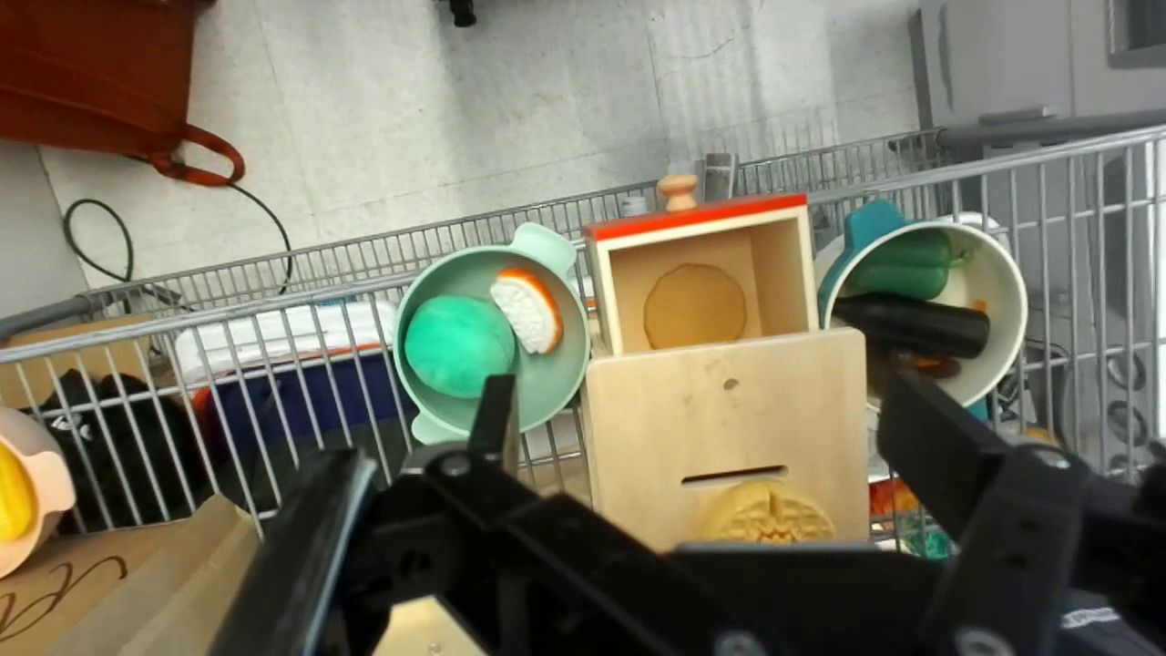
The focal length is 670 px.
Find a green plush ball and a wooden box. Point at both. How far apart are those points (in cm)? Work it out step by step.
Green plush ball: at (459, 335), depth ~ 38.6 cm
Wooden box: at (702, 270), depth ~ 43.0 cm
Offset in the image plane ~ 15.4 cm
Depth offset = 43.0 - 38.6 = 4.4 cm
Straight-line distance = sqrt(offset in the image plane**2 + depth offset**2) = sqrt(15.4**2 + 4.4**2) = 16.0 cm
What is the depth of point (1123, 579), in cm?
11.3
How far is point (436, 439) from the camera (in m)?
0.41
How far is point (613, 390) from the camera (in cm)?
35.0
